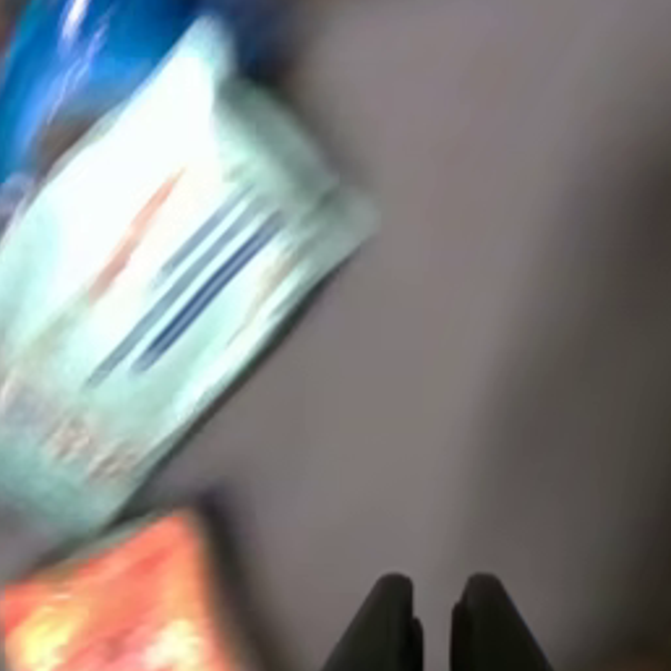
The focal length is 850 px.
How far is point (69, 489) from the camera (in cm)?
23.4
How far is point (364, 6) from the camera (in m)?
0.283
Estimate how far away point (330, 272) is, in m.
0.278
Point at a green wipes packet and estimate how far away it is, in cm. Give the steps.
Position in the image: (105, 319)
Opposite edges: (22, 208), (211, 400)
Size in the image = √((211 - 22)² + (400 - 208)²) = 269 px
Real size ≈ 7.2 cm
Depth = focal length × real size / size in the image = 850 × 7.2 / 269 = 22.8 cm
